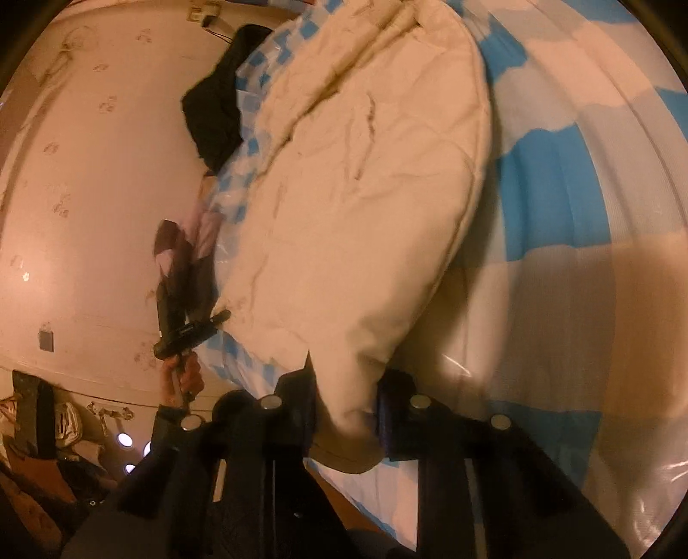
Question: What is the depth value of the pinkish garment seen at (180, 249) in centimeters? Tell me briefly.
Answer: About 56.0 cm.

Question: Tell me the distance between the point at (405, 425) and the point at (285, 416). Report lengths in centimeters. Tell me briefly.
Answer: roughly 3.9 cm

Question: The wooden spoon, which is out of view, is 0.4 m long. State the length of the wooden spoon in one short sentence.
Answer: The wooden spoon is 0.4 m long.

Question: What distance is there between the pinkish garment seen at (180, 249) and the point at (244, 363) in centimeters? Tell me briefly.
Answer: approx 33.7 cm

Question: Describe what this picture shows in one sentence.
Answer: A black gripper holds part of a cream-colored padded fabric item lying on a blue and white checkered surface, with a person holding a dark device near a pale wall in the background.

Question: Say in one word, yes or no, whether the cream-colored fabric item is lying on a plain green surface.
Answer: No.

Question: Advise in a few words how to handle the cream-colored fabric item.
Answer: Pinch an edge and lift gently.

